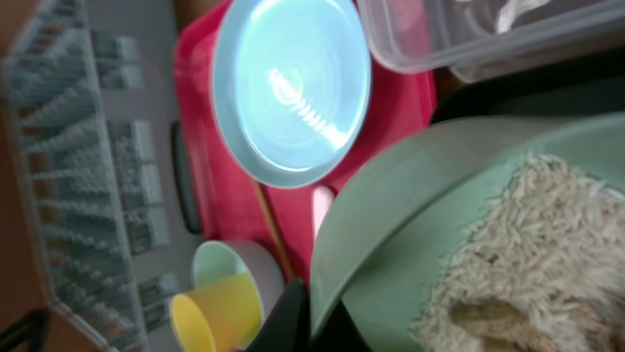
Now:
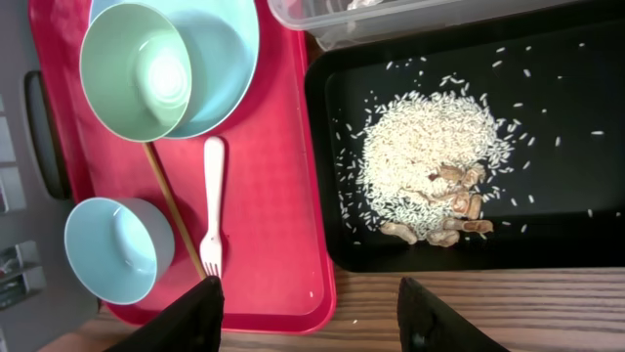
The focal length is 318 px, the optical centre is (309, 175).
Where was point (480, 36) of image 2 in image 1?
out of view
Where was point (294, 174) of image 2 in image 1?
hidden
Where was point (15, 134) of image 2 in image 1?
[162, 178]
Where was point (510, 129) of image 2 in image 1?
out of view
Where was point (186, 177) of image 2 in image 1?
[295, 225]
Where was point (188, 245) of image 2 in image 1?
hidden
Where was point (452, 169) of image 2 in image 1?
out of view
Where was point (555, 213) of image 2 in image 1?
out of view
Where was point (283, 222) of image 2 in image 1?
hidden
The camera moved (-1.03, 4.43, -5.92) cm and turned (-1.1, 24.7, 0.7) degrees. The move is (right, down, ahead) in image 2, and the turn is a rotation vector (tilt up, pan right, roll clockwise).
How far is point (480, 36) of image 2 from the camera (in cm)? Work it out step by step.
Match in image 1: out of view, so can't triangulate
Depth ≈ 24.0 cm
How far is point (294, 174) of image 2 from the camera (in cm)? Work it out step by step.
Match in image 1: hidden, so can't triangulate
Depth ≈ 31.3 cm
